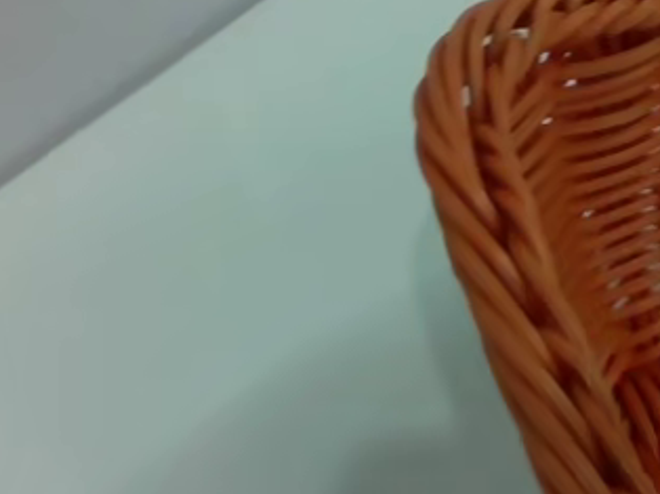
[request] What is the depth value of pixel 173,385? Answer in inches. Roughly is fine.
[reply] 14 in
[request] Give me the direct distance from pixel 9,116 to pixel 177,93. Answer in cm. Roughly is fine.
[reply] 5 cm
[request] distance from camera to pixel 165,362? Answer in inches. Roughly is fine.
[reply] 14 in
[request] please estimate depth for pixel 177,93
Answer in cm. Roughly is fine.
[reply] 41 cm
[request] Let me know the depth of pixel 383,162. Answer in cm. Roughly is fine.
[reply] 37 cm
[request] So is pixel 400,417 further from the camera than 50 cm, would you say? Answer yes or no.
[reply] No
